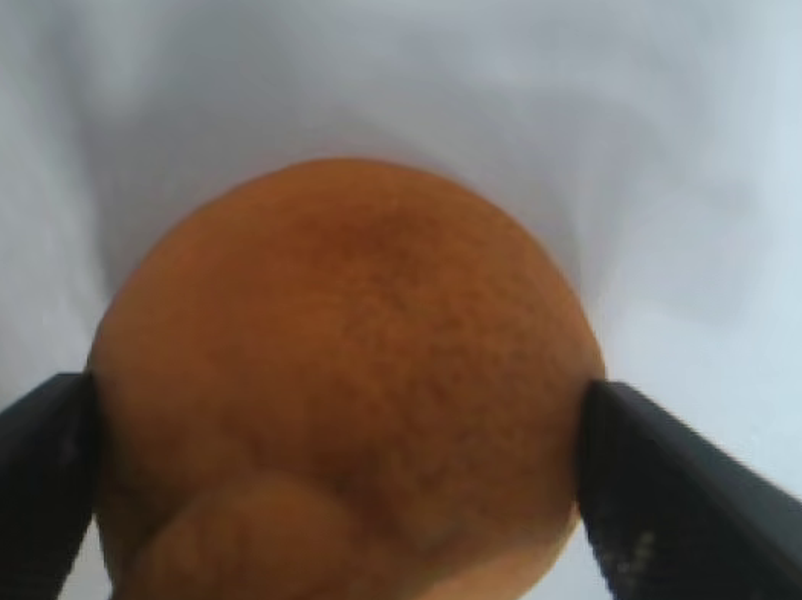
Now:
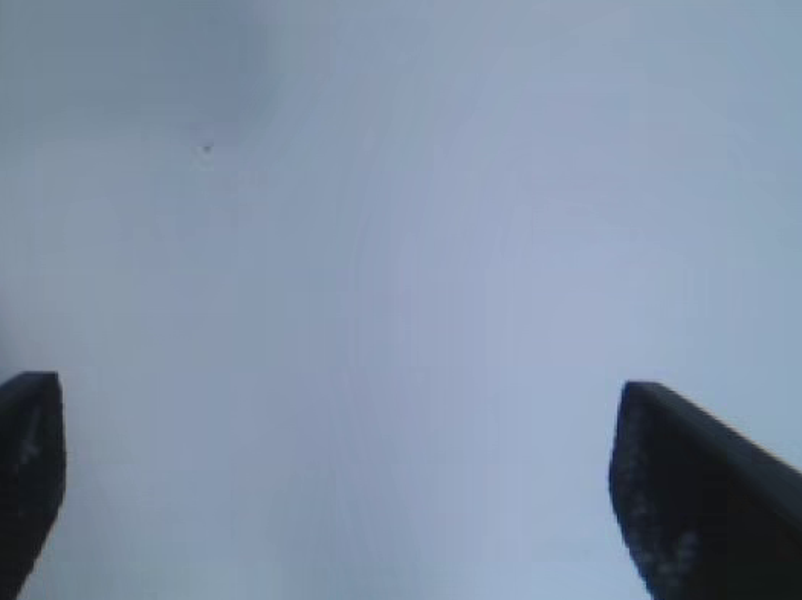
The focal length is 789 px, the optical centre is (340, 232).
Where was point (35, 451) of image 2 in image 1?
on the gripper
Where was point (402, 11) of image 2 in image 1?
out of view
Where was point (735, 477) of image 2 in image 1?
on the gripper
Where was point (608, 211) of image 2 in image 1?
out of view
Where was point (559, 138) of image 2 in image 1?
out of view
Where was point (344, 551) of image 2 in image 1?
out of view
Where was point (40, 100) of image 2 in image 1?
out of view
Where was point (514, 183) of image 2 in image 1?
out of view
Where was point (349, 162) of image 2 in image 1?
out of view
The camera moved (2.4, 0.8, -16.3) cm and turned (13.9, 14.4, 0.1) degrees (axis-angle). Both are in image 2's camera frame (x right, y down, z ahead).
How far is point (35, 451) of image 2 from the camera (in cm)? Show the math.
Match in image 1: it moves with the camera, so can't triangulate
Estimated depth ~ 11.1 cm
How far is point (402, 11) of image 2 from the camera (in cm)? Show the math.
Match in image 1: out of view, so can't triangulate
Estimated depth ~ 26.7 cm
